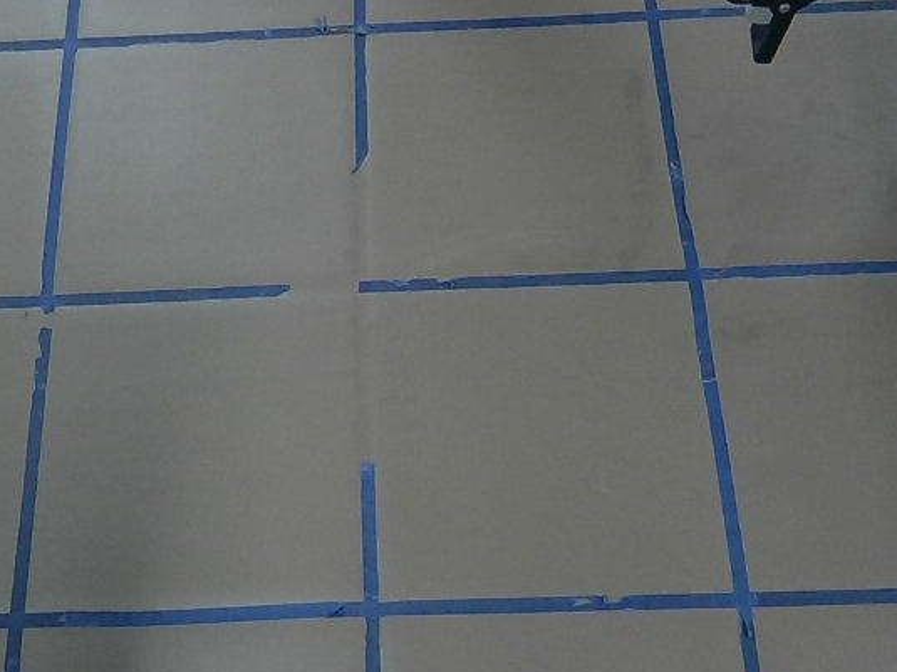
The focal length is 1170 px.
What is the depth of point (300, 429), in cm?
84.0
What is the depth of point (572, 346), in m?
0.85
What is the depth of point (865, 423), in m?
0.82
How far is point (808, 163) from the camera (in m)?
0.91
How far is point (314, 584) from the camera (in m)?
0.79
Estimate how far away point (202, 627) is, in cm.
78.8
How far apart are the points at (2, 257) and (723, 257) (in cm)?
55.0
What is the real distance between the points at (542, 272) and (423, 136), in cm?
15.2
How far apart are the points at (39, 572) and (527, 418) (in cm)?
35.7
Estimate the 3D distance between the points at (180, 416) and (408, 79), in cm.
33.2
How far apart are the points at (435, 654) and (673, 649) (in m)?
0.15
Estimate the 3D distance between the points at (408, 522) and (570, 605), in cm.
12.1
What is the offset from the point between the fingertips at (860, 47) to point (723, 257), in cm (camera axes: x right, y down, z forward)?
4.6, 8.3, 33.3
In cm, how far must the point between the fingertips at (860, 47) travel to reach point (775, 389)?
34.8
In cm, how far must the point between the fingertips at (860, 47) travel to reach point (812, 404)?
35.3
